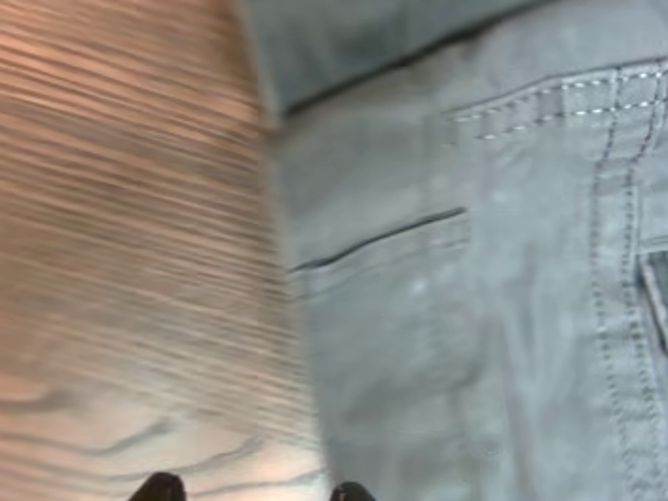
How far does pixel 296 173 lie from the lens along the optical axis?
0.607 ft

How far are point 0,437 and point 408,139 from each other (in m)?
0.17

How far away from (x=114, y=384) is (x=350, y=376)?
7.9cm

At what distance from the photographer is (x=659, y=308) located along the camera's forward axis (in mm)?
202

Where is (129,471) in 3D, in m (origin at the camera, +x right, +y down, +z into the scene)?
(-0.073, 0.079, 0.208)

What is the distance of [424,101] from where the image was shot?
7.16 inches

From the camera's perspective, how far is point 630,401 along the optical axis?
0.21m

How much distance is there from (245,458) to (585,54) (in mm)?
163

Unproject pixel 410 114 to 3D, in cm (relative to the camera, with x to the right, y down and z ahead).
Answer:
(2.1, -3.8, 18.2)

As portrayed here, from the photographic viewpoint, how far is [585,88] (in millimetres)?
183

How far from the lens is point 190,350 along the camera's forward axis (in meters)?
0.20

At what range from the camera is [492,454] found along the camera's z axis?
0.21 m

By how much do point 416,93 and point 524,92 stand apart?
3.0 cm

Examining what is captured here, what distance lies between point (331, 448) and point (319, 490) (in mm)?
18

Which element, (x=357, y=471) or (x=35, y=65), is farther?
(x=357, y=471)

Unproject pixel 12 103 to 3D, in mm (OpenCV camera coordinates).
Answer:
(-95, -44, 174)

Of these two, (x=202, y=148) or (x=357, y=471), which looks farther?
(x=357, y=471)

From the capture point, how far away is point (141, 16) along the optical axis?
0.561 feet

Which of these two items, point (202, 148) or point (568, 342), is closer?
point (202, 148)

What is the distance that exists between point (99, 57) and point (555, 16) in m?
0.13

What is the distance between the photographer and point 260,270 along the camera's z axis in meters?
0.19
